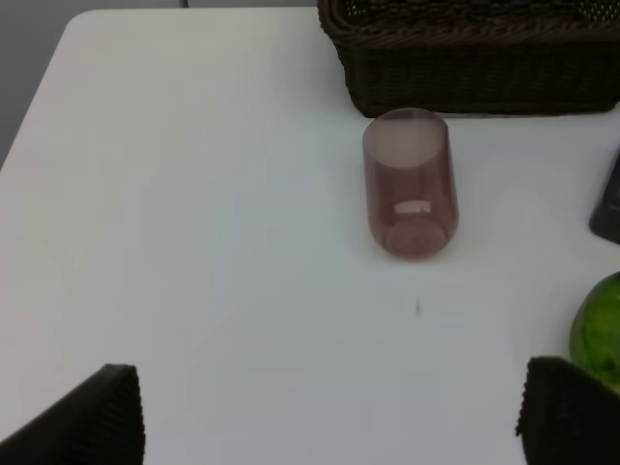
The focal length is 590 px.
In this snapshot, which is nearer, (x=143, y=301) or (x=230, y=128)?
(x=143, y=301)

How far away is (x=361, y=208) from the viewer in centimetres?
45.5

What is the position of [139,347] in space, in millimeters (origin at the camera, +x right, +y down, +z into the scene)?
(-115, 72, 386)

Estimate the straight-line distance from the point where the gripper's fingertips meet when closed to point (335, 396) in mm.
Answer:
248

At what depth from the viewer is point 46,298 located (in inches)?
16.17

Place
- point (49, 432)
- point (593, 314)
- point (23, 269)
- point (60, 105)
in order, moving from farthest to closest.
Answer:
point (60, 105) → point (23, 269) → point (593, 314) → point (49, 432)

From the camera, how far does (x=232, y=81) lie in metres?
0.55

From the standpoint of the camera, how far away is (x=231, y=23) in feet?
2.01

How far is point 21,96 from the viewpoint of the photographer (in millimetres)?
775

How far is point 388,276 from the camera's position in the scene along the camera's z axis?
1.363ft

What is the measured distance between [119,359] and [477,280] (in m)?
0.25

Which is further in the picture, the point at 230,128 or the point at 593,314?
the point at 230,128

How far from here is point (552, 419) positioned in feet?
0.36

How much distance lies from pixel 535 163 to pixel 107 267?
13.50 inches

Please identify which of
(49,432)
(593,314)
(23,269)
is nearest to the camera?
(49,432)

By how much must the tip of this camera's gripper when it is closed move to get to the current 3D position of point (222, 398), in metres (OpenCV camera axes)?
(-0.061, 0.070, 0.239)

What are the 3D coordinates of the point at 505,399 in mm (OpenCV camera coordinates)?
(115, 99, 359)

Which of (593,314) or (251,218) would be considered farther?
(251,218)

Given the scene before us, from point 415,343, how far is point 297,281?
92mm

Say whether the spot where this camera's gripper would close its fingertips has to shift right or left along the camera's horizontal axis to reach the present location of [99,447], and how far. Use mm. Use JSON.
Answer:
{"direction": "left", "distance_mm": 39}

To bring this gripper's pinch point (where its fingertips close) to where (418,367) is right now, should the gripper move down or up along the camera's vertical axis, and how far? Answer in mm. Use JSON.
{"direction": "down", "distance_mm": 53}

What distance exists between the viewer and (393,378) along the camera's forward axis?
36.8cm

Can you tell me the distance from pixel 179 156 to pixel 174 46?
0.513 feet

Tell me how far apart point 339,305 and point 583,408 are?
304mm

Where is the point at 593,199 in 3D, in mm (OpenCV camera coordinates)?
(214, -29, 455)

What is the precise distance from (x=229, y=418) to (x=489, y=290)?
0.19 meters

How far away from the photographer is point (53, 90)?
55.1 cm
